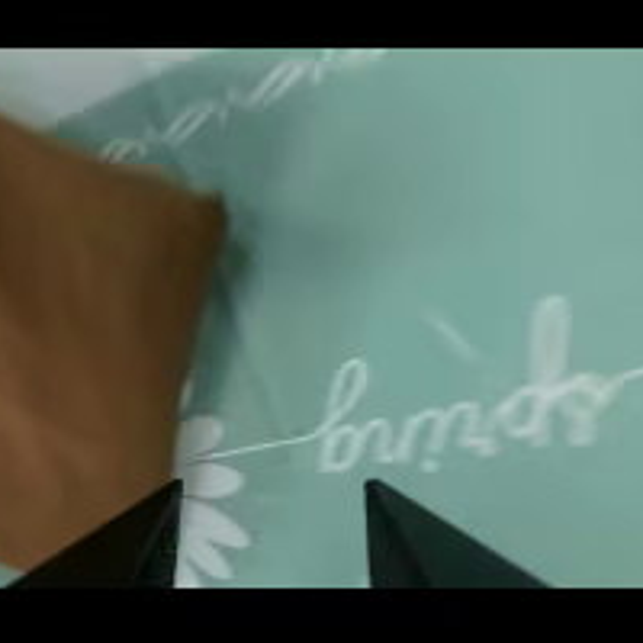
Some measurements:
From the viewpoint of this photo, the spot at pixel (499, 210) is 8.9 inches away.
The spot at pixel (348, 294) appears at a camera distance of 9.8 inches.
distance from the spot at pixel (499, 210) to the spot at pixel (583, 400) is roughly 2.4 inches
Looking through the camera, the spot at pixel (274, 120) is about 9.7 inches away.
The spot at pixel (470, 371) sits 9.4 inches from the camera.
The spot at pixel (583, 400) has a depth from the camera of 8.9 inches.
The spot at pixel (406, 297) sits 9.5 inches from the camera.
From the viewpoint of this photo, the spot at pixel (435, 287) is 9.4 inches away.
